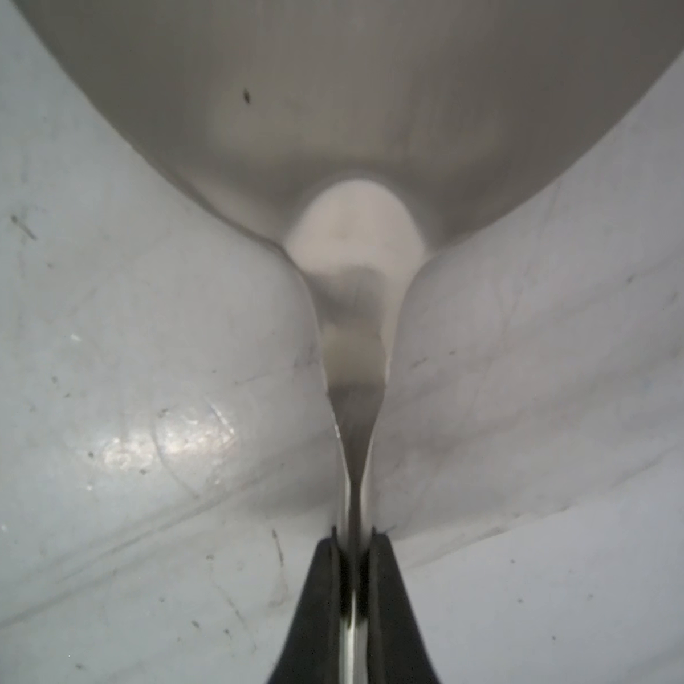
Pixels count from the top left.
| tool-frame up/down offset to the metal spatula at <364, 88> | Up by 3.7 in. |
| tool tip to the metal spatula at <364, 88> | 3.8 in. |
